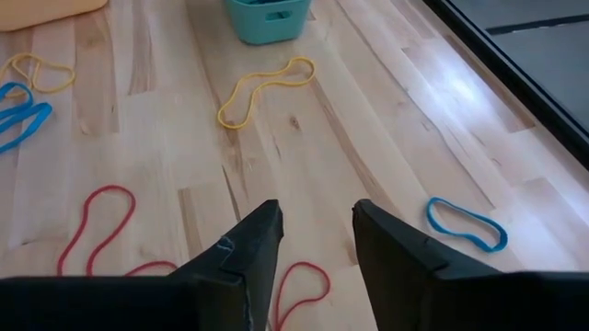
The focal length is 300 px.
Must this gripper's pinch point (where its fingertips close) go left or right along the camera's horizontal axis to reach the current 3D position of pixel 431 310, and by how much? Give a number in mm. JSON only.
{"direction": "right", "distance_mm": 17}

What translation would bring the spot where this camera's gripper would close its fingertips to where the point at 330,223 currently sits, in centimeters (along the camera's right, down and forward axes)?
(2.3, 3.3, 15.1)

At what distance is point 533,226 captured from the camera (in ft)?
0.89

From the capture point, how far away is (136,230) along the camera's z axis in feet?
0.81

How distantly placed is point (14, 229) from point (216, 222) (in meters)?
0.16

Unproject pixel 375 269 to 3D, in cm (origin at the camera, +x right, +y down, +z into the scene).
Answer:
(2.4, 3.0, 8.5)

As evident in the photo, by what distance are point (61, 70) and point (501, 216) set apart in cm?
48.2

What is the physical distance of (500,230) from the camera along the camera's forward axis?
0.871ft

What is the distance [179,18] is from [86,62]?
5.06 inches

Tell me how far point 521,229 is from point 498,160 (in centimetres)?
7.5

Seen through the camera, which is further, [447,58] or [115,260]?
[447,58]

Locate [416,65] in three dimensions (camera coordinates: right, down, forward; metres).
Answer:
(0.158, -0.126, 0.379)

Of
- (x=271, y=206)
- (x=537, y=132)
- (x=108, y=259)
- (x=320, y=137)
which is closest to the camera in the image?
(x=271, y=206)

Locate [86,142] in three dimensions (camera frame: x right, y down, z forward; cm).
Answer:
(-19.8, -2.1, 28.5)

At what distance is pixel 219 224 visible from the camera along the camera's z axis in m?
0.25

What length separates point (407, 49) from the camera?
0.40 meters

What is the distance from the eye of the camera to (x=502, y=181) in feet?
0.97

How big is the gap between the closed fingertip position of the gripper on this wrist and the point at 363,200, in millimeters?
17

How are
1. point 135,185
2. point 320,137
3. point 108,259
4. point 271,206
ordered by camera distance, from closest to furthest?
point 271,206, point 108,259, point 135,185, point 320,137

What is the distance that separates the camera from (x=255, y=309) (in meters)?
0.07

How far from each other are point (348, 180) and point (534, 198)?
0.603 ft

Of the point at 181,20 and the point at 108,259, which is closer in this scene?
the point at 108,259

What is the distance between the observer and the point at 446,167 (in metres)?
0.30

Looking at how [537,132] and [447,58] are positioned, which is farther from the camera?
[447,58]

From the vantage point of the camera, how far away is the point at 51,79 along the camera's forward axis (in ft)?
1.06

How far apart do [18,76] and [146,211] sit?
22.9 cm

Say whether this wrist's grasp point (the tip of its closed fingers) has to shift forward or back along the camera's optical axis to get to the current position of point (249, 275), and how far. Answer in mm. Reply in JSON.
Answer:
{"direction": "back", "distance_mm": 50}
